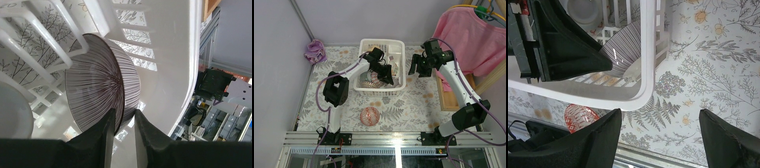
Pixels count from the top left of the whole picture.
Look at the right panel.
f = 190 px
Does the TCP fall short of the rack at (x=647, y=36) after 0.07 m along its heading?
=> yes
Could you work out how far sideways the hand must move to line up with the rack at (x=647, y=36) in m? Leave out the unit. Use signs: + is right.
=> -0.014
